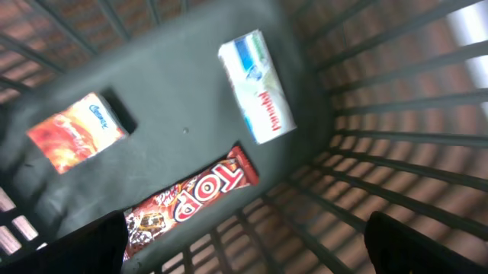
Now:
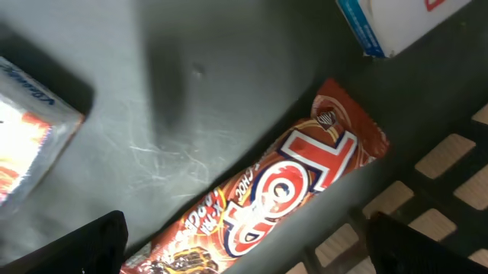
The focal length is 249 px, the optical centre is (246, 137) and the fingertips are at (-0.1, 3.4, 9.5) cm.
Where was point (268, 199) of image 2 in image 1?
[200, 191]
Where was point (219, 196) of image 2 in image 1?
[178, 187]
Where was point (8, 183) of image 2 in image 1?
[91, 153]
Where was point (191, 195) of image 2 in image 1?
[162, 187]
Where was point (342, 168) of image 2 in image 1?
[235, 183]
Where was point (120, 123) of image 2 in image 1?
[142, 143]
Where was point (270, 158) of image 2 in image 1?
[206, 172]
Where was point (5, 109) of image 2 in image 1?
[111, 123]
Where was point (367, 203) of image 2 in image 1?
[245, 206]
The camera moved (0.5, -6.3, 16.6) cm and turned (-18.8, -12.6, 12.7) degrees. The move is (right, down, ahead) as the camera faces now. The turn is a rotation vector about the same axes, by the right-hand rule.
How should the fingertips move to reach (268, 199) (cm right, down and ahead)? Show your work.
Same point in image 1: (200, 191)
Lens distortion: small
With the camera's turn undone = (200, 191) rotated by (18.8, 12.6, -12.7) degrees = (259, 111)
Shift in y = 111 - 199 = -88 px
Pixels from centre = 111 - 137 = -26 px
Depth = (focal length · move down - pixels from centre · move ahead) / shift = (249 · (-6.3) - (-26) · 16.6) / (-88) = (-1568.7 - (-431.6)) / (-88) = -1137.1 / (-88) = 12.9 cm
Right of the camera = (x - centre x) · depth / focal length = (268 - 246) · 12.9 / 249 = 1.1 cm
Down from the camera = (y - centre y) · depth / focal length = (199 - 137) · 12.9 / 249 = 3.2 cm
From the fingertips = (right, down, depth) - fingertips = (1.1, 3.2, 12.9) - (-0.1, 3.4, 9.5) = (1.2, -0.2, 3.4) cm
Is that point where the fingertips would close? no
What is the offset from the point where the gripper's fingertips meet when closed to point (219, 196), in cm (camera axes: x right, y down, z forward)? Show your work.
Same point in image 1: (178, 187)
Lens distortion: small
With the camera's turn undone = (178, 187) rotated by (18.8, 12.6, -12.7) degrees = (238, 112)
Shift in y = 112 - 196 = -84 px
Pixels from centre = 112 - 137 = -25 px
Depth = (focal length · move down - pixels from centre · move ahead) / shift = (249 · (-6.3) - (-25) · 16.6) / (-84) = (-1568.7 - (-415)) / (-84) = -1153.7 / (-84) = 13.7 cm
Right of the camera = (x - centre x) · depth / focal length = (219 - 246) · 13.7 / 249 = -1.5 cm
Down from the camera = (y - centre y) · depth / focal length = (196 - 137) · 13.7 / 249 = 3.2 cm
From the fingertips = (right, down, depth) - fingertips = (-1.5, 3.2, 13.7) - (-0.1, 3.4, 9.5) = (-1.4, -0.2, 4.2) cm
Is that point where the fingertips would close? no
